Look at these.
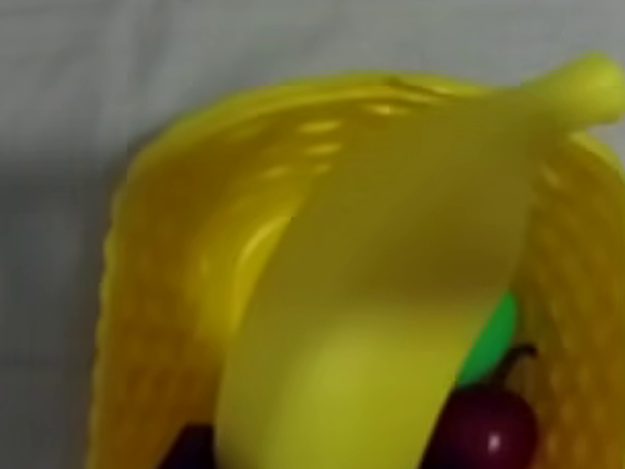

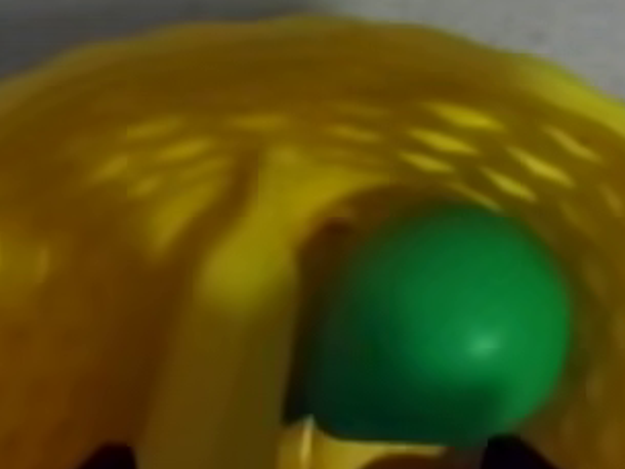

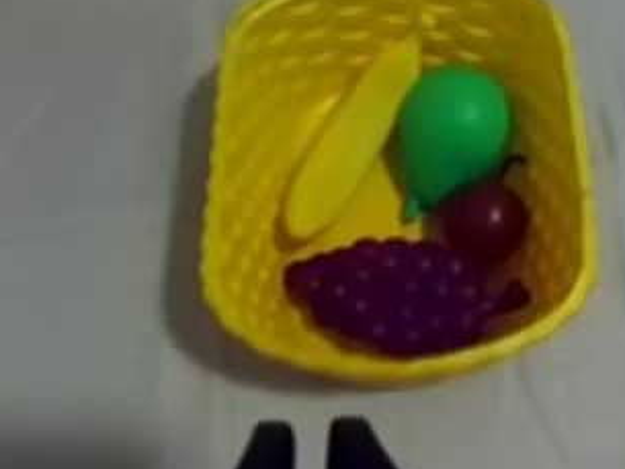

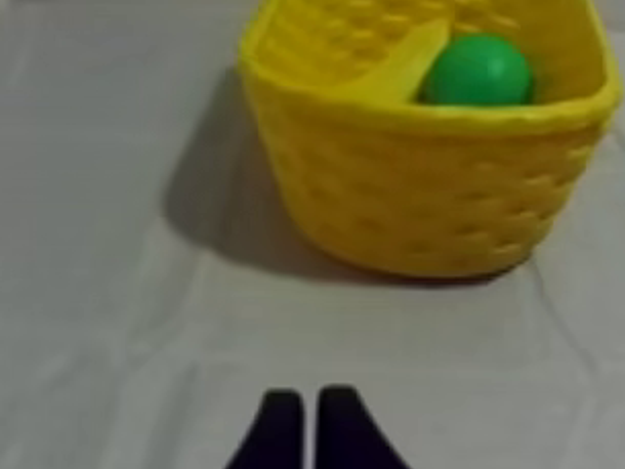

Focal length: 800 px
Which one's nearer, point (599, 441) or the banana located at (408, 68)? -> point (599, 441)
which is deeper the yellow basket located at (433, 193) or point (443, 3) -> point (443, 3)
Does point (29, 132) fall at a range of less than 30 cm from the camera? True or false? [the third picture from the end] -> true
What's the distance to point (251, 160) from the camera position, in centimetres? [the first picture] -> about 34.1 cm
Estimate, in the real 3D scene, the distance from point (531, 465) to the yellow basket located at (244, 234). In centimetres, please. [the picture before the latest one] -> about 21.2 cm
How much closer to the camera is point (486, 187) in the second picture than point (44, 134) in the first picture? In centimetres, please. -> 20.9 cm
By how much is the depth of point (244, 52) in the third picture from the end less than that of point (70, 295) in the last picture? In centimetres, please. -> 22.6 cm
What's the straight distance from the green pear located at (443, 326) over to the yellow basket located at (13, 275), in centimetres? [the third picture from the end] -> about 11.5 cm
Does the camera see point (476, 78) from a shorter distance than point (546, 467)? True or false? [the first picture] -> false
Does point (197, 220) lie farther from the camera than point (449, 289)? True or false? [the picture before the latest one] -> true
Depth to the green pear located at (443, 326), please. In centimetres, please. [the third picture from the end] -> about 20.6 cm
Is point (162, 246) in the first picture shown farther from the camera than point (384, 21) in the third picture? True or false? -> false
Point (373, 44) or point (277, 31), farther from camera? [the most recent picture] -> point (373, 44)
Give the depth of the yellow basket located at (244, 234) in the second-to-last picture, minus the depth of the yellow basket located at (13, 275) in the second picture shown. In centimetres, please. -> 23.3 cm
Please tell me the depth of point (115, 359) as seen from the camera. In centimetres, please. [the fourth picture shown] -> about 36.8 cm
